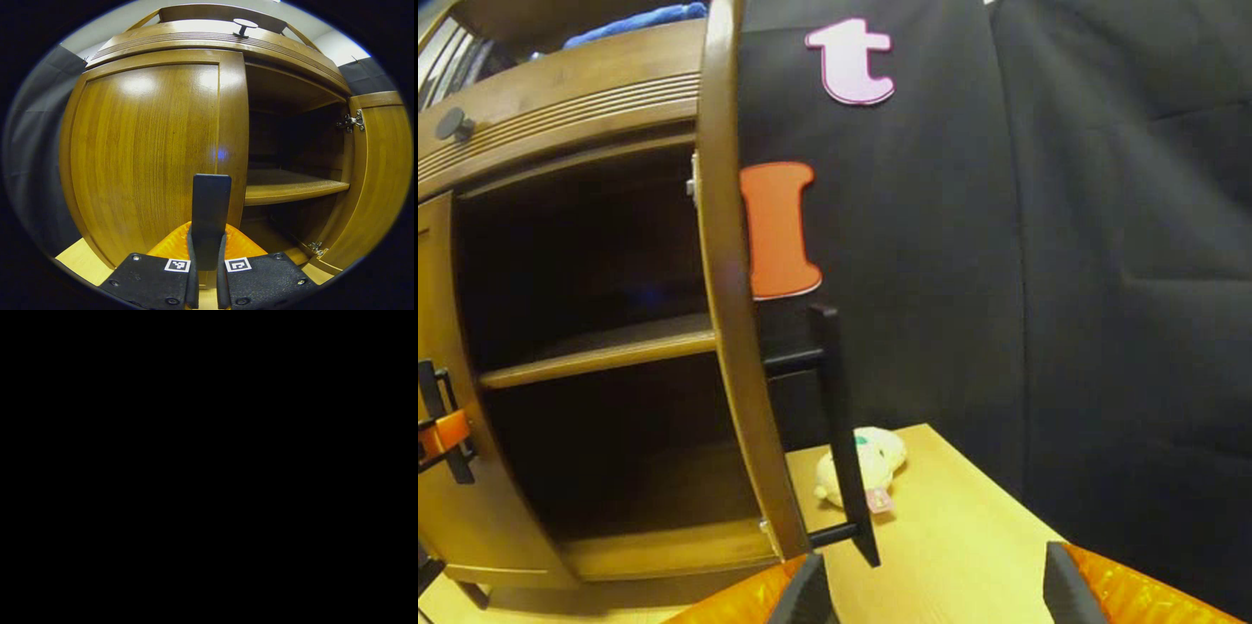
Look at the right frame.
Which is the closer of the two, the surface at (588, 545) or the surface at (1010, 405)? Return JSON. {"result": "surface at (588, 545)"}
Which is the closer of the two, the desk at (948, 551) or the small plush toy at (873, 465)? Return JSON. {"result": "desk"}
Which is the closer of the two, the surface at (866, 295) or the surface at (683, 280)? Return JSON. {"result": "surface at (683, 280)"}
Which is the closer of the two, the surface at (571, 388) or the surface at (804, 202)? Return JSON. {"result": "surface at (571, 388)"}
Guess how far the surface at (962, 263) is from the lens. In centimetres, please. Return JSON. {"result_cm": 105.0}
